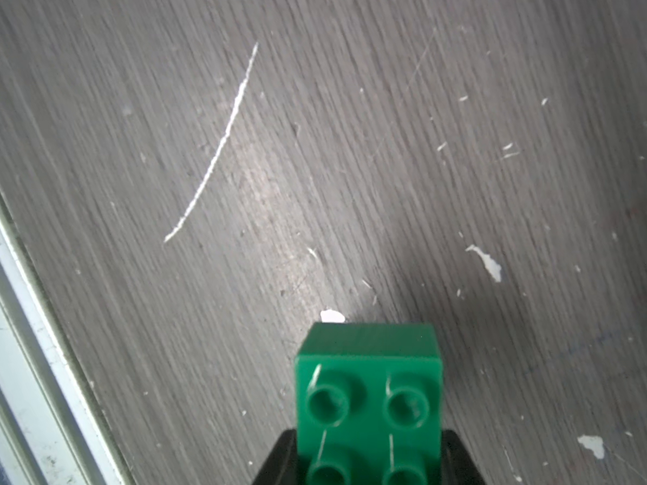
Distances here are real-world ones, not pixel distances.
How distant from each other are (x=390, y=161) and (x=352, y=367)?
7.3 centimetres

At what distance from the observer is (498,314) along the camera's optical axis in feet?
0.40

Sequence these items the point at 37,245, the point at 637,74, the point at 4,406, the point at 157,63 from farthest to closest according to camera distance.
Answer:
the point at 4,406, the point at 37,245, the point at 157,63, the point at 637,74

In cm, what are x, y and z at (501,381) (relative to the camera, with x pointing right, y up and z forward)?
(6.5, -4.8, 12.6)

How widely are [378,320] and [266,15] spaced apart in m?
0.11

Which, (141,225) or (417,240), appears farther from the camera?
(141,225)

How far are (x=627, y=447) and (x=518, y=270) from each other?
0.07 meters

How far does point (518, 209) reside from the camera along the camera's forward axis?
11.6cm

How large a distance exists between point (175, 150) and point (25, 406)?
135 mm

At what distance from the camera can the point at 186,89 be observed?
5.66 inches

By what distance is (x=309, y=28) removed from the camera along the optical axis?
0.13 meters

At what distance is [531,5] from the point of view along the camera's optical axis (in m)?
0.11

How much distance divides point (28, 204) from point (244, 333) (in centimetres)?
10.5

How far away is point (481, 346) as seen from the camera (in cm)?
12.6

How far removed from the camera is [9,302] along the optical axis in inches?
7.20

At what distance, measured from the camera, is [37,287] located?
17.8 cm

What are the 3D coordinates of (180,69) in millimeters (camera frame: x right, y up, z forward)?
(-51, 60, 143)

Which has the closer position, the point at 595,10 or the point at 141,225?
the point at 595,10

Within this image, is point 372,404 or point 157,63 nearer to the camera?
point 372,404

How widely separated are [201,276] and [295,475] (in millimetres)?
93

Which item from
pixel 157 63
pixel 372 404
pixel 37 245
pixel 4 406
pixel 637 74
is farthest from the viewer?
pixel 4 406

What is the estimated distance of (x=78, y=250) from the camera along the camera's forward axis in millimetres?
169

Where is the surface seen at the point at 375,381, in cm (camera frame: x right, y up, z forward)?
(1.1, -2.7, 7.6)
